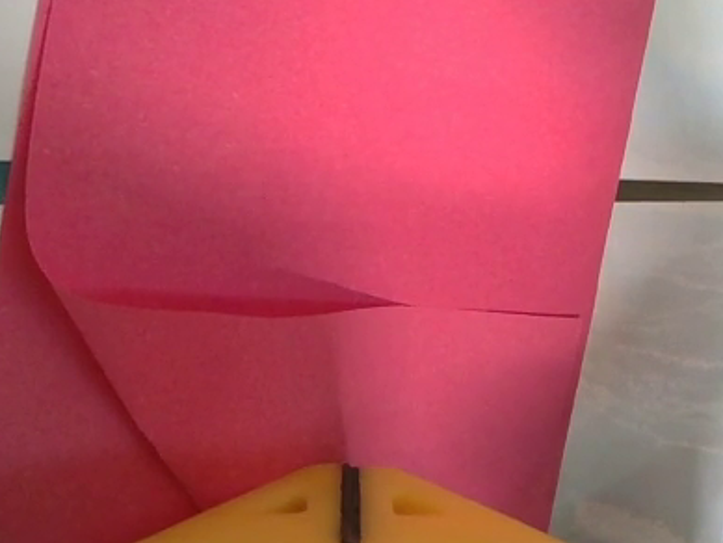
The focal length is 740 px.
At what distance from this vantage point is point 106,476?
0.254 feet

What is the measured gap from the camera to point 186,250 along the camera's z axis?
0.079 metres

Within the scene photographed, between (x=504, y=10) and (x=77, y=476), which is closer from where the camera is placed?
(x=77, y=476)

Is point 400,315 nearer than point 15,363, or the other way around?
point 15,363

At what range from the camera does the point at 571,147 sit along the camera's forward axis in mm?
121

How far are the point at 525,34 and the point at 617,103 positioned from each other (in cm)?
2.8

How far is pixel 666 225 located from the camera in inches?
5.71

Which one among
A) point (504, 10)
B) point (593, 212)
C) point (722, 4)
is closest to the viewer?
point (504, 10)

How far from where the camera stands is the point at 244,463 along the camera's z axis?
0.088 metres

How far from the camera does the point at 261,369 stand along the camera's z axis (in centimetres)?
8.8

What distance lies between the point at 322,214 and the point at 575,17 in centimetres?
5.8

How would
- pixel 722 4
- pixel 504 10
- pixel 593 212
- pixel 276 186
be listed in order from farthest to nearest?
pixel 722 4 > pixel 593 212 > pixel 504 10 > pixel 276 186

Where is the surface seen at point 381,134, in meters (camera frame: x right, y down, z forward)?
(0.003, -0.018, 0.095)

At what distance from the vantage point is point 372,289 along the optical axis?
98 millimetres

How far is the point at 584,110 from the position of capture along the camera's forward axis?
0.122m

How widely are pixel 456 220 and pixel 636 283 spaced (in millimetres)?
53

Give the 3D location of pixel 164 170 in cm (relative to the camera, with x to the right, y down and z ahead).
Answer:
(-2.1, -1.1, 7.6)

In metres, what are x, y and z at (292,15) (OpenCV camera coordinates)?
(-0.008, -0.030, 0.083)

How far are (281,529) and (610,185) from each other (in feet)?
0.283

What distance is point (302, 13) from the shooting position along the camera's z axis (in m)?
0.084

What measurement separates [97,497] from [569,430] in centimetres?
8.5

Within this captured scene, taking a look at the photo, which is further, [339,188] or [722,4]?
[722,4]

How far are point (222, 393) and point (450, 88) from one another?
0.169ft
